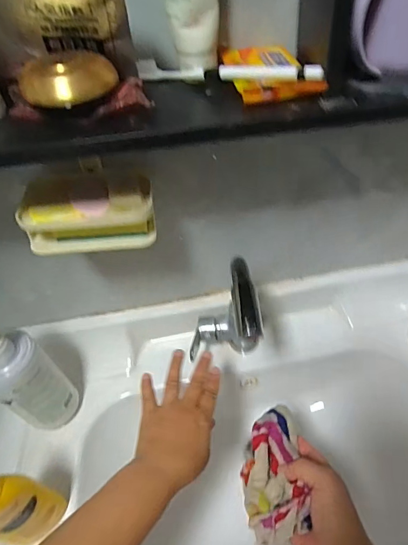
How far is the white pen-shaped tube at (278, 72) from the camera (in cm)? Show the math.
Endpoints: (218, 72), (324, 72)
True size ≈ 9.3 cm
Size in pixels = 324 - 218 = 106 px
Focal length ≈ 390 px
Distance = focal length × true size / size in pixels = 390 × 9.3 / 106 = 34.2 cm
